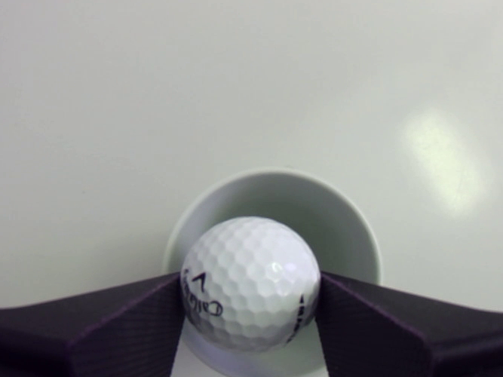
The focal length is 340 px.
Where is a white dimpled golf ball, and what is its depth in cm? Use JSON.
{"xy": [249, 284], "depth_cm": 10.7}
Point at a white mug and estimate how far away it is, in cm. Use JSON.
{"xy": [338, 217], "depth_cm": 15.5}
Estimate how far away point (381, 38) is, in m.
0.25
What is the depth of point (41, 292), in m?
0.22
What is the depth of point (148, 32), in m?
0.25
